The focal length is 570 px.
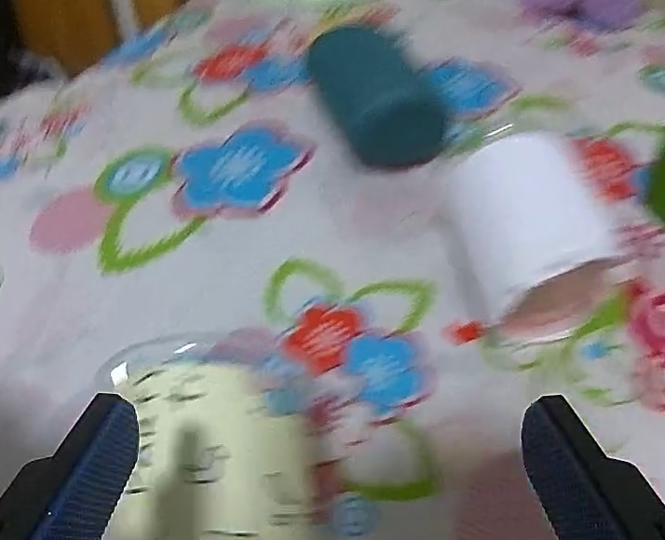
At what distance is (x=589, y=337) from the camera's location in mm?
242

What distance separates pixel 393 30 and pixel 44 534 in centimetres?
48.4

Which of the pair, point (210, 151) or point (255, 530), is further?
point (210, 151)

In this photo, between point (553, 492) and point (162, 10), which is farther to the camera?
point (162, 10)

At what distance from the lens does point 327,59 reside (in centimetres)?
33.8

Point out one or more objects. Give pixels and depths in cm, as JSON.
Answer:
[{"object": "cup", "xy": [218, 475], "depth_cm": 14.5}]

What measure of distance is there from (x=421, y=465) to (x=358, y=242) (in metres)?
0.125

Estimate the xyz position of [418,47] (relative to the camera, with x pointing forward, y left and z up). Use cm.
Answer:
(44.6, -7.2, 18.3)

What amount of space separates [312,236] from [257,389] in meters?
0.145

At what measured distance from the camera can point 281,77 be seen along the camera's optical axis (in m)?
0.422

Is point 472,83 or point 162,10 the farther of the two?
point 162,10

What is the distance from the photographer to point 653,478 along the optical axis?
19.2cm

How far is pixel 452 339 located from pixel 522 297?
0.049 m

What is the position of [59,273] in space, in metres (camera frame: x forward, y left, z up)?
(0.291, 0.151, -0.003)

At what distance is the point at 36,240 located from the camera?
0.311 meters

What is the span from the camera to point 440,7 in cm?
50.9

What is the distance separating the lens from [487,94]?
38.9 cm

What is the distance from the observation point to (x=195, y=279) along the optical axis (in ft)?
0.927
